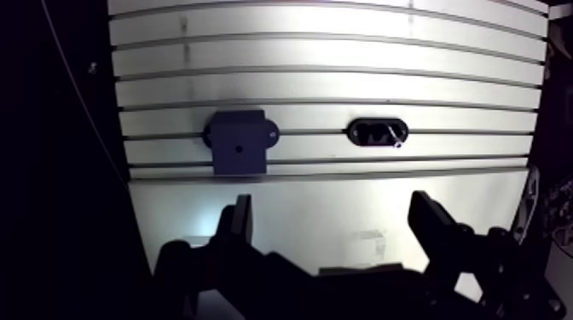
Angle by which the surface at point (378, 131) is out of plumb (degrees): 50°
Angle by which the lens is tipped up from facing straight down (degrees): 21°
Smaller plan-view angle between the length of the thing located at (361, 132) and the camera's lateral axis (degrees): 1°
